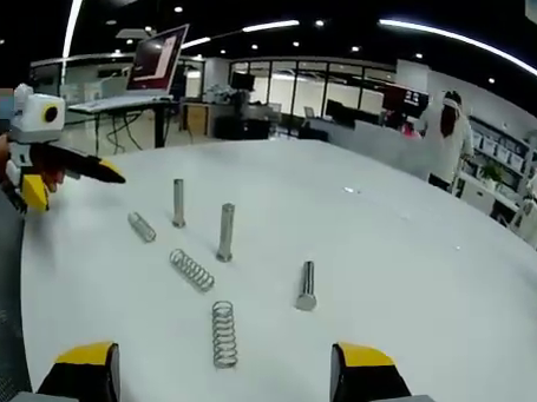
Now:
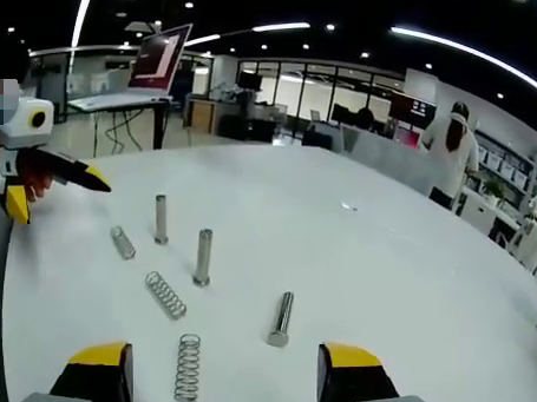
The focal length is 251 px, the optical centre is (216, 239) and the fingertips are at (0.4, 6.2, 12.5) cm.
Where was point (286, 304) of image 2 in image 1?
[308, 272]
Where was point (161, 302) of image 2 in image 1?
[187, 277]
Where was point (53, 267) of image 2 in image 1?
[71, 254]
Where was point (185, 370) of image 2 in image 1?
[221, 337]
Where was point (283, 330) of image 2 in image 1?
[310, 293]
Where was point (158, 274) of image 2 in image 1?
[182, 251]
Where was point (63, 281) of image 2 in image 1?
[83, 266]
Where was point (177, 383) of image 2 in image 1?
[215, 349]
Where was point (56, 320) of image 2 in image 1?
[78, 303]
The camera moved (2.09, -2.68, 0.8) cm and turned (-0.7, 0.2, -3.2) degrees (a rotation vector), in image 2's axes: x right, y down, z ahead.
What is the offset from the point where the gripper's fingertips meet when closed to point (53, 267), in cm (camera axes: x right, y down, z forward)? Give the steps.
In image 1: (71, 254)
Lens distortion: too large to triangulate
Depth ≈ 23.6 cm
Right of the camera ≈ -18.2 cm
Down from the camera ≈ 3.1 cm
Offset = (right, down, depth) - fingertips = (-18.2, 3.1, 23.6) - (0.4, 6.2, 12.5) = (-18.6, -3.1, 11.1) cm
Is that point where the fingertips would close? no
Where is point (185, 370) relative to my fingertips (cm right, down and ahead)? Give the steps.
In image 1: (221, 337)
Lens distortion: too large to triangulate
Depth ≈ 16.4 cm
Right of the camera ≈ -2.2 cm
Down from the camera ≈ 9.6 cm
Offset = (right, down, depth) - fingertips = (-2.2, 9.6, 16.4) - (0.4, 6.2, 12.5) = (-2.6, 3.4, 3.9) cm
Is that point where the fingertips would close? no
